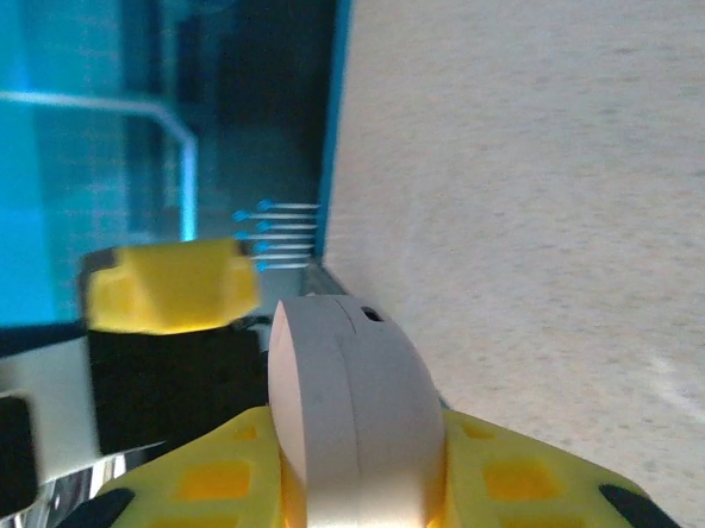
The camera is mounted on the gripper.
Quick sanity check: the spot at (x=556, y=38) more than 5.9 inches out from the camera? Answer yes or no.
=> Yes
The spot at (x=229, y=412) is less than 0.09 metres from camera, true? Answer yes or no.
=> No
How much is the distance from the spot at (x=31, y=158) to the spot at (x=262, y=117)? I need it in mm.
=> Somewhere around 322 millimetres.
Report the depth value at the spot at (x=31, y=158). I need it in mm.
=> Depth: 631 millimetres.
